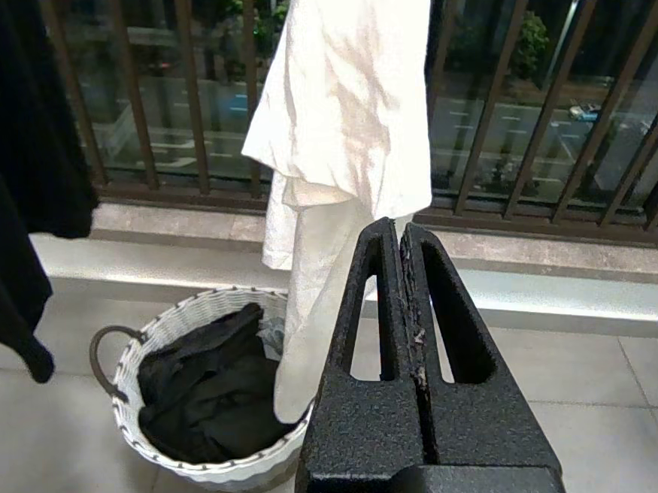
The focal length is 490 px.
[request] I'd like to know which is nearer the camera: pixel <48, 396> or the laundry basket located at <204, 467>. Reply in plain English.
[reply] Comparing pixel <48, 396> and the laundry basket located at <204, 467>, the smaller distance from the camera belongs to the laundry basket located at <204, 467>.
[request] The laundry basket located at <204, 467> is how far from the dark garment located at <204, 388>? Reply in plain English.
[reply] Measured point to point, the dark garment located at <204, 388> and the laundry basket located at <204, 467> are 5.5 inches apart.
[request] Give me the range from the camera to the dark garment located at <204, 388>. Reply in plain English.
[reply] The estimated depth of the dark garment located at <204, 388> from the camera is 33.3 inches.
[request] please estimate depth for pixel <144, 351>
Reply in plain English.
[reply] Pixel <144, 351> is at a depth of 35.9 inches.
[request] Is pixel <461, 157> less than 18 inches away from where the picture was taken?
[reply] no
